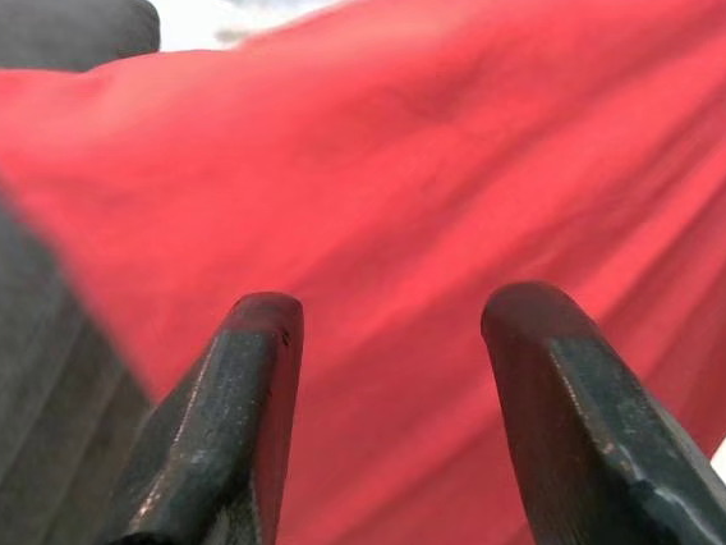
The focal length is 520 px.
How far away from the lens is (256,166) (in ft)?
0.55

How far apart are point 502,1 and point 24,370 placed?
54.6 centimetres

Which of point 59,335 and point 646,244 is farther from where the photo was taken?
point 59,335

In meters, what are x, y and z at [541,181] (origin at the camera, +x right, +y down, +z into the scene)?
(0.062, -0.032, 0.182)

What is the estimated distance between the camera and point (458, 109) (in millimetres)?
174

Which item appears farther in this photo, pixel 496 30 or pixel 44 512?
pixel 44 512

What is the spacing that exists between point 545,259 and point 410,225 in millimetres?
52

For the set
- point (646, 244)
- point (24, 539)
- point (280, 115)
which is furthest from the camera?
point (24, 539)

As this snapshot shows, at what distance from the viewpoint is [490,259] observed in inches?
7.13

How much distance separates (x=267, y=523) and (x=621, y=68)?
0.605 ft

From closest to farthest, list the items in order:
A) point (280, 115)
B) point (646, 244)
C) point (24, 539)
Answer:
point (280, 115) < point (646, 244) < point (24, 539)

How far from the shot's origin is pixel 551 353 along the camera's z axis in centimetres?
7.0

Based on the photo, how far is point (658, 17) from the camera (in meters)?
0.18

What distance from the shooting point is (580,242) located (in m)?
0.19

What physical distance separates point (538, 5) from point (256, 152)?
0.10m

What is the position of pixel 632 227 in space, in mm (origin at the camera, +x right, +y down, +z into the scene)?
(100, -17, 194)

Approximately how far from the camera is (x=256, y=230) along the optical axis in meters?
0.17

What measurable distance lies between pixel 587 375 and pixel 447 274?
113 millimetres

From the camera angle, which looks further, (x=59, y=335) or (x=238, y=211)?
(x=59, y=335)

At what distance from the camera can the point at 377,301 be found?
173 mm

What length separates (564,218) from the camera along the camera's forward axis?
0.18 m

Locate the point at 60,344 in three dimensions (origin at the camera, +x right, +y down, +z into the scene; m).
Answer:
(-0.324, 0.077, 0.549)
